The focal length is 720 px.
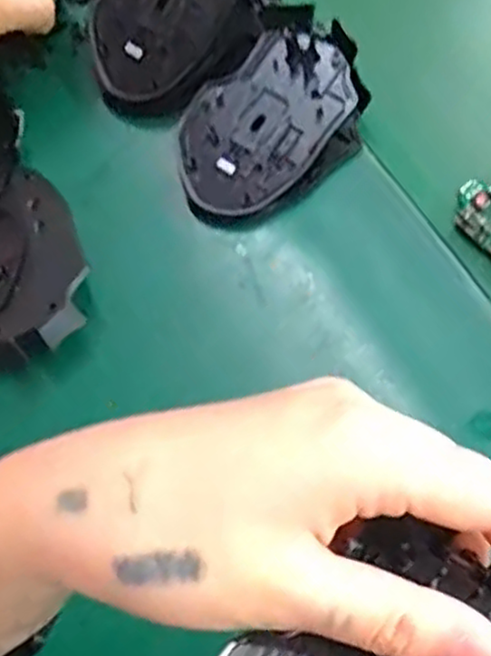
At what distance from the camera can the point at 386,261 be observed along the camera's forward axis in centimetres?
39.4

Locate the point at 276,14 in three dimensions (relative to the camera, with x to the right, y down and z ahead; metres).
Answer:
(0.018, -0.165, 0.427)

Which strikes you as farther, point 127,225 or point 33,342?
point 127,225

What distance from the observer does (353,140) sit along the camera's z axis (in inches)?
16.85

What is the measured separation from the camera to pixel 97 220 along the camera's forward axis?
16.61 inches

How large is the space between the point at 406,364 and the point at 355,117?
5.82 inches

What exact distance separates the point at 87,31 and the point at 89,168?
9.4cm

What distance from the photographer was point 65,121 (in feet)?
1.476

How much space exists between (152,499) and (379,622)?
0.202 feet

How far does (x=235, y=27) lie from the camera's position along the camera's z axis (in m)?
0.433

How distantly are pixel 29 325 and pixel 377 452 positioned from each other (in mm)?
248

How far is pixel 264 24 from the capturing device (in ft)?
1.409

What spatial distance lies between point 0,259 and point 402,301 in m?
0.212

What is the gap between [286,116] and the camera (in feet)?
1.371

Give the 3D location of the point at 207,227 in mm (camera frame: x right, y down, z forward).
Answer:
(-20, -53, 413)

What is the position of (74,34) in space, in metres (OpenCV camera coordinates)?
(-0.101, -0.171, 0.478)

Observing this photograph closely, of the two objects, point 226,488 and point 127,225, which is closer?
point 226,488

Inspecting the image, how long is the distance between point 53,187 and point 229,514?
0.992ft

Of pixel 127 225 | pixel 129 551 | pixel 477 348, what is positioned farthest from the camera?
pixel 127 225

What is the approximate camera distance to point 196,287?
40.0 centimetres

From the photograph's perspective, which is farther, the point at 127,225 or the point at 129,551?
the point at 127,225

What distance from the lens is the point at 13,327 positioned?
1.226 feet

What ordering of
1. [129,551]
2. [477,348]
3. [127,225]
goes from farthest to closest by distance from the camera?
[127,225] → [477,348] → [129,551]
